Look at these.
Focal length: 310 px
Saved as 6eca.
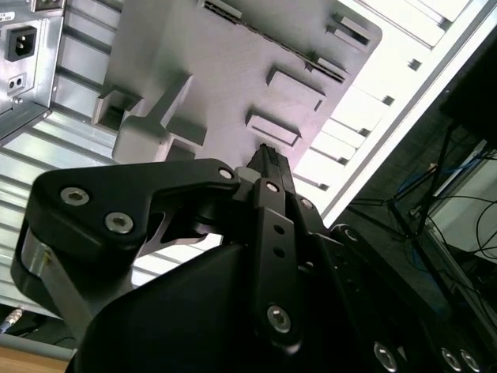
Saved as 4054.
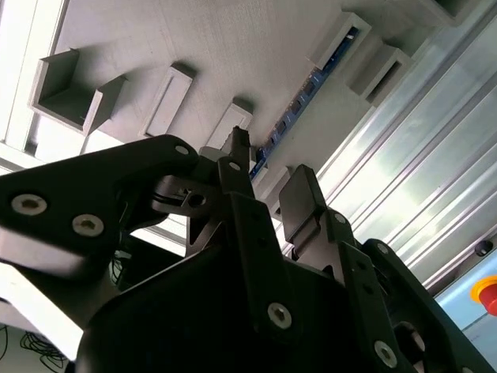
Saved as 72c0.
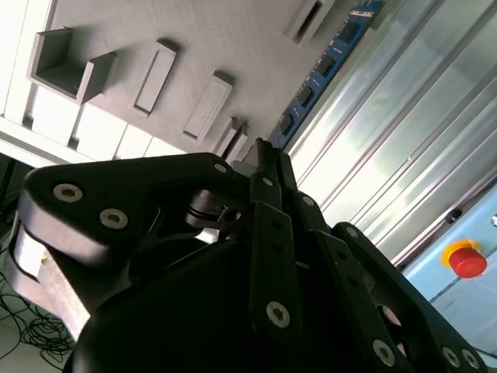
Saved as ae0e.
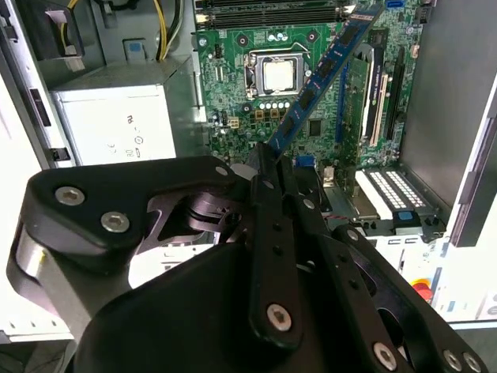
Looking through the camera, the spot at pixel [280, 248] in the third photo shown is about 88 millimetres away.
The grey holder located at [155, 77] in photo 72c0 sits 237 millimetres from the camera.
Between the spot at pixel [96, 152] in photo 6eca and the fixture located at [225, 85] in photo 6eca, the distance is 167 millimetres.
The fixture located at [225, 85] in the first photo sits 305 millimetres from the camera.
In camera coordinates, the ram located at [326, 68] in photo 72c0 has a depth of 154 millimetres.
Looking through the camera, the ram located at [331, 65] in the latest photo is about 160 millimetres away.
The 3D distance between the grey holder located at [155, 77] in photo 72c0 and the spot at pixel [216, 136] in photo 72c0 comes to 68 millimetres.
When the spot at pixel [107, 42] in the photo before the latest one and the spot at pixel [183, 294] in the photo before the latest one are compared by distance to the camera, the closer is the spot at pixel [183, 294] in the photo before the latest one.
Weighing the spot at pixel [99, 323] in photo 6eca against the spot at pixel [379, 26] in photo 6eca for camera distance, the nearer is the spot at pixel [99, 323] in photo 6eca.
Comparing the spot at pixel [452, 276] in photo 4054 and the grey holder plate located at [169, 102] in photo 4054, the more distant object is the spot at pixel [452, 276] in photo 4054.
